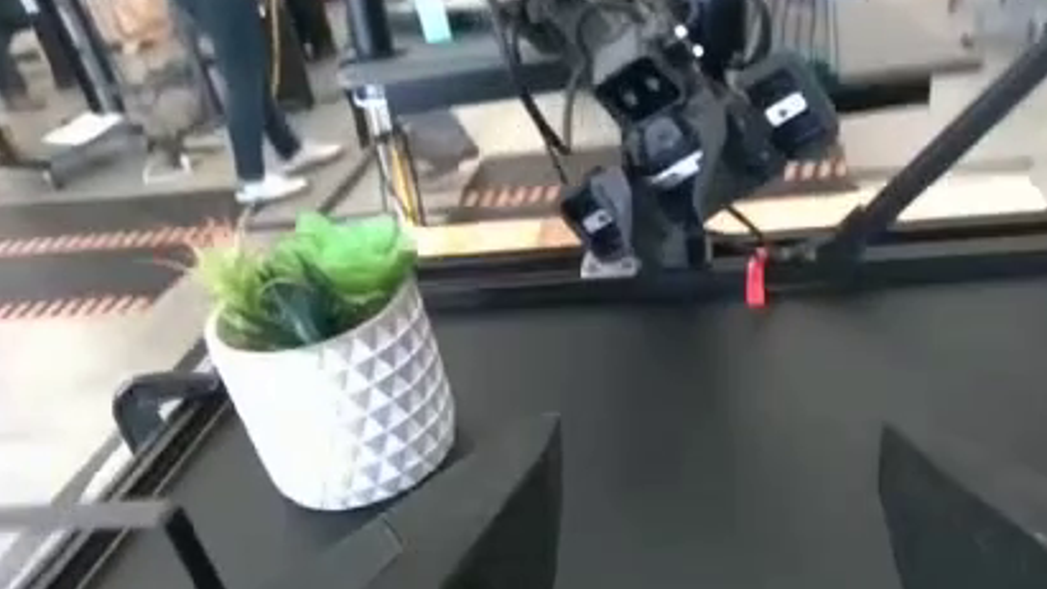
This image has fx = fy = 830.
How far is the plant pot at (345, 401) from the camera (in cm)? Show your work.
Physical span ≈ 12.6 cm
Edge pixels: (242, 419), (447, 381)
Span in the image = √((447 - 242)² + (419 - 381)²) = 208 px
Depth = focal length · physical span / span in the image = 830 · 12.6 / 208 = 50.3 cm
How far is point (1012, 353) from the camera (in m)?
0.598
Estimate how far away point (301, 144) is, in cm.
362.8
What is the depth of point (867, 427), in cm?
54.7
